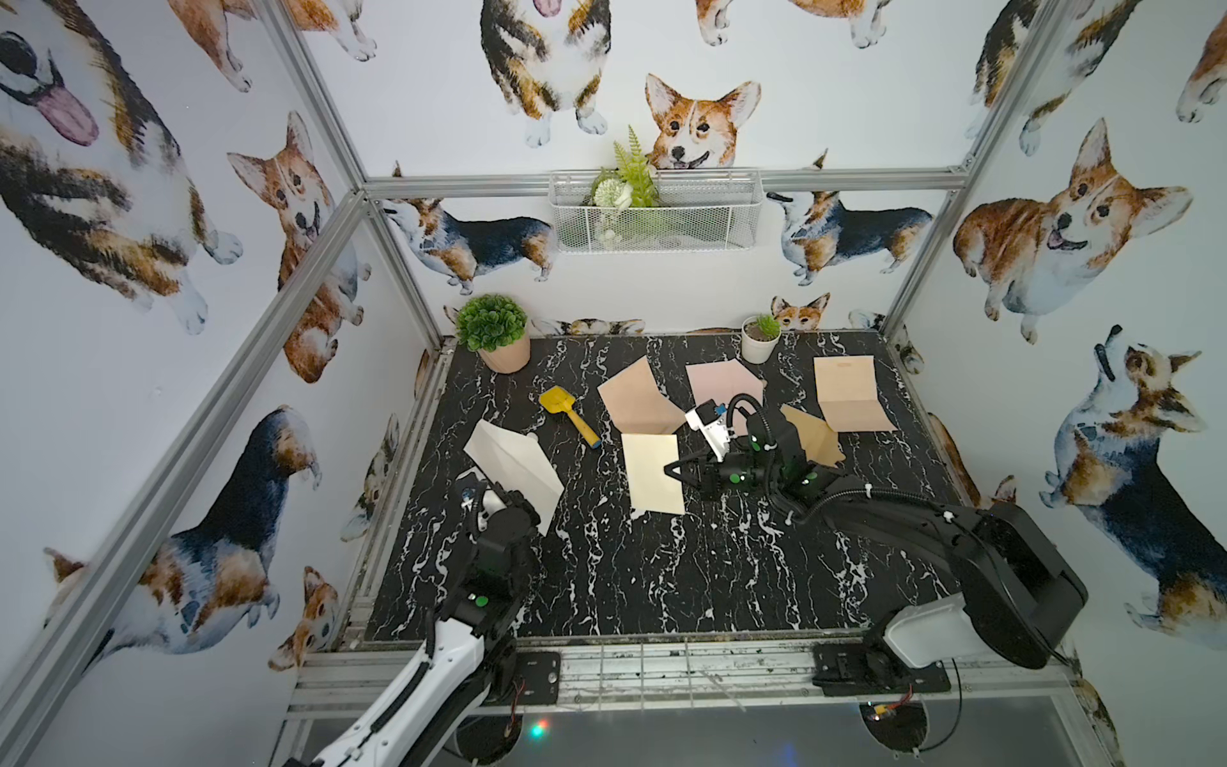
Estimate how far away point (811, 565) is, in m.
0.868
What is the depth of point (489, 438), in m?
0.913
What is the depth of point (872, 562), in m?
0.876
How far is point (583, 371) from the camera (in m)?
1.168
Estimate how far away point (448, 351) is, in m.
1.238
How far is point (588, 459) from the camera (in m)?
1.016
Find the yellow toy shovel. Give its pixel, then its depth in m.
(557, 399), 1.089 m
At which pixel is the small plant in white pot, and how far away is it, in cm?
(760, 333), 113.1 cm
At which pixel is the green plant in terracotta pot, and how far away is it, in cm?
(493, 326), 103.6 cm
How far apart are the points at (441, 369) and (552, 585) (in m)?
0.634
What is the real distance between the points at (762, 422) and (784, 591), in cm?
38.0
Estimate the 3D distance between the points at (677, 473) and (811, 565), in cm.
31.8
